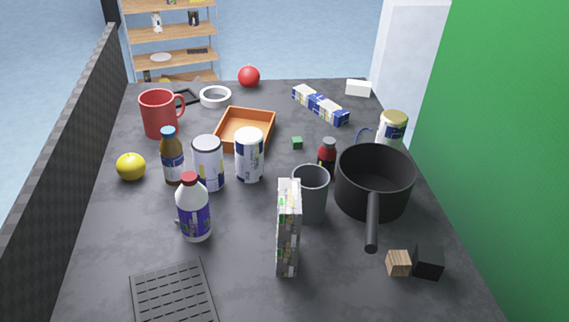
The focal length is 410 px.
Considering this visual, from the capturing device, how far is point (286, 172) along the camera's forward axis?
1.01 m

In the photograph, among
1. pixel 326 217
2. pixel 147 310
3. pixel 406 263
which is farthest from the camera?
pixel 326 217

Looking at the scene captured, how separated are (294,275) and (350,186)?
0.21m

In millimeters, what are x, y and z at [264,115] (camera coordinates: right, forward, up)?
(-57, 1152, 128)

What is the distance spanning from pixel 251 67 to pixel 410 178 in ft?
2.06

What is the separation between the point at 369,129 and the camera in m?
1.16

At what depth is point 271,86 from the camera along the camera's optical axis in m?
1.33

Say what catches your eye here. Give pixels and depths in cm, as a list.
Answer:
- bottle [193, 208]: 76.7 cm
- can [392, 128]: 98.5 cm
- box [288, 227]: 68.4 cm

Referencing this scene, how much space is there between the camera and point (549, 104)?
3.012 ft

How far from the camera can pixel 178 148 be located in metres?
0.90

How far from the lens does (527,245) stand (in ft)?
3.31

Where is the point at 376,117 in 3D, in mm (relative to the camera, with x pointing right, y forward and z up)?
(272, 1216, 130)

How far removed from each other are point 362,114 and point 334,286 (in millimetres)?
607

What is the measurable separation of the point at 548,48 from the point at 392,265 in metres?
0.60

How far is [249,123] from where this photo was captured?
3.789ft

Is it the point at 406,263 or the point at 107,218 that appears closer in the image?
the point at 406,263

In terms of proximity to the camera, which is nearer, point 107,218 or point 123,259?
point 123,259

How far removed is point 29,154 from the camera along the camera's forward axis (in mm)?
2411
